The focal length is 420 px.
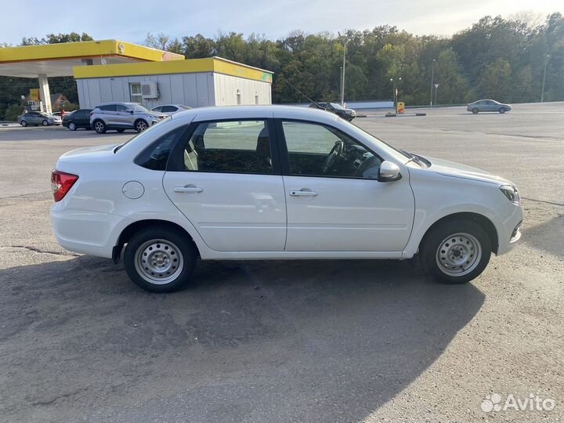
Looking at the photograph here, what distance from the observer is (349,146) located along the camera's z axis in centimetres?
414

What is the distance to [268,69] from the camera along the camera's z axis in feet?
260

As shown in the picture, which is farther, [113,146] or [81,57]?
[81,57]

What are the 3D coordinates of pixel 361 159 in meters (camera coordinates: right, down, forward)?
(0.77, -0.51, 4.11)

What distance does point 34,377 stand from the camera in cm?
299

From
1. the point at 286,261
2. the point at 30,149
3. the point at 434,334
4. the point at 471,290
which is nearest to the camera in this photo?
the point at 434,334

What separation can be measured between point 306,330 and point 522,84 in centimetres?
9195

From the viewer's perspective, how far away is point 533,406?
267 centimetres

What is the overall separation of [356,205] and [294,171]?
0.68 m

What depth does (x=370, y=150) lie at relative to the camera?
4.09m

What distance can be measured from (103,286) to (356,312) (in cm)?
265

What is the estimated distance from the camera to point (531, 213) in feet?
22.7

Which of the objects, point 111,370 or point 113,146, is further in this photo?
point 113,146

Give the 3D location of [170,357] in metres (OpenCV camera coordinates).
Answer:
(-0.85, 1.12, 3.23)

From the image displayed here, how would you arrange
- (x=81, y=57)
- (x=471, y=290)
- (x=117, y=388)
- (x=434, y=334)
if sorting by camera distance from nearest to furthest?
1. (x=117, y=388)
2. (x=434, y=334)
3. (x=471, y=290)
4. (x=81, y=57)

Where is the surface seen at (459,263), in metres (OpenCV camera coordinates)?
(1.82, 0.53, 4.32)

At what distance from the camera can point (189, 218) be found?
13.2 ft

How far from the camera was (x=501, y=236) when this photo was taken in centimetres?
421

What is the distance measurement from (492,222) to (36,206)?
754 centimetres

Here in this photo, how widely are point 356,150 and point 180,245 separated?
1950 millimetres

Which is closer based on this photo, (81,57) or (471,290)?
(471,290)

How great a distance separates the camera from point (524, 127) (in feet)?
83.3

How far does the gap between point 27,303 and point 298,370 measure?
2.80 metres
